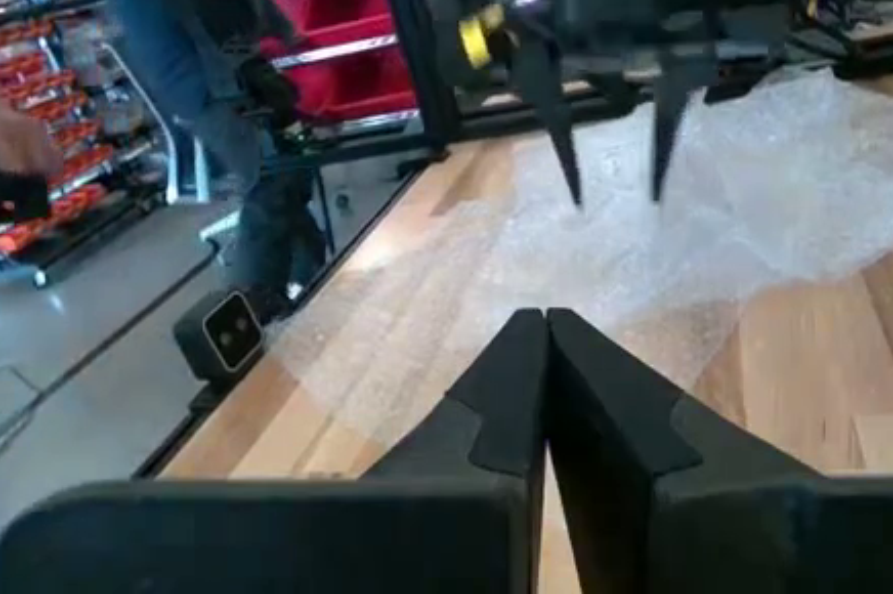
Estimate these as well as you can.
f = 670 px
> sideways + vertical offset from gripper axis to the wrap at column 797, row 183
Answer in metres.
Right 0.213 metres, down 0.083 metres
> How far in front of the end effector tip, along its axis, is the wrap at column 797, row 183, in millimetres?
369 millimetres
